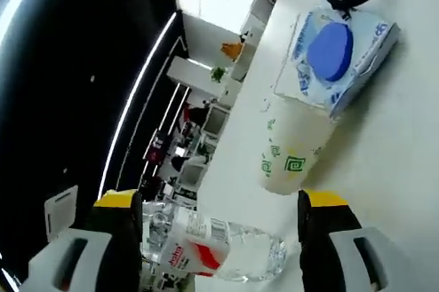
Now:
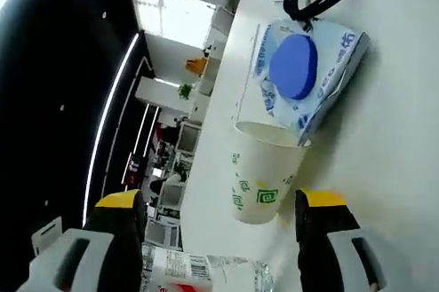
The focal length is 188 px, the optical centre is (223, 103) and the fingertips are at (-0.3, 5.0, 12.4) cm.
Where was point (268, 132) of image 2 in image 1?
[302, 106]
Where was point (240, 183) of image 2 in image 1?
[271, 148]
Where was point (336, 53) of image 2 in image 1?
[370, 40]
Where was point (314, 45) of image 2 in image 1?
[351, 33]
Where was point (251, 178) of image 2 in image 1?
[282, 144]
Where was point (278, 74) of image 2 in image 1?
[315, 57]
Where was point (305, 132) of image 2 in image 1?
[336, 106]
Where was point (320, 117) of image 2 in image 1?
[351, 95]
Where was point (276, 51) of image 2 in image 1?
[316, 37]
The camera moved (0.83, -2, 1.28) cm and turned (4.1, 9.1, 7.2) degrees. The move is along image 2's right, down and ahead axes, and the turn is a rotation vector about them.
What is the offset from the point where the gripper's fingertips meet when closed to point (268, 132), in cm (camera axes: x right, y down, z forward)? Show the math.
In image 1: (302, 106)
Lens distortion: small
Without the rotation = (302, 106) rotated by (-4.1, -9.1, -7.2) degrees = (270, 111)
Parallax in y = 111 - 132 = -21 px
Pixels from centre = 111 - 103 = 8 px
Depth = (focal length × move down - pixels from centre × move ahead) / parallax = (188 × (-2) - 8 × 1.28) / (-21) = (-376 - 10.24) / (-21) = -386.24 / (-21) = 18.4 cm
Right of the camera ≈ 4.5 cm
Down from the camera ≈ 3.0 cm
Offset = (right, down, depth) - fingertips = (4.5, 3.0, 18.4) - (-0.3, 5.0, 12.4) = (4.8, -2.0, 6.0) cm
Between the fingers? no
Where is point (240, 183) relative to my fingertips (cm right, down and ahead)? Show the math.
In image 1: (271, 148)
Lens distortion: too large to triangulate
Estimated depth ≈ 14.6 cm
Right of the camera ≈ 1.4 cm
Down from the camera ≈ 6.7 cm
Offset = (right, down, depth) - fingertips = (1.4, 6.7, 14.6) - (-0.3, 5.0, 12.4) = (1.7, 1.7, 2.2) cm
Between the fingers? no
